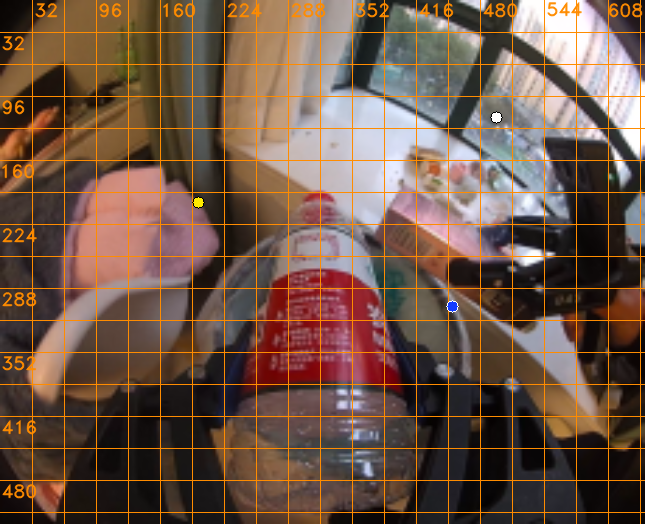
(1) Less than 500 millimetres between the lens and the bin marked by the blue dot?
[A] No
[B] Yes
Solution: [B]
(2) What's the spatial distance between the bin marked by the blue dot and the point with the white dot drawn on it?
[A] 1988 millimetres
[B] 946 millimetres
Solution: [B]
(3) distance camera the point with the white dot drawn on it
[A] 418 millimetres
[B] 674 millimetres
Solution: [B]
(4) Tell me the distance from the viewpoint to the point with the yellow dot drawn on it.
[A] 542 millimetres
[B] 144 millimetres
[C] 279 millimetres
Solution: [A]
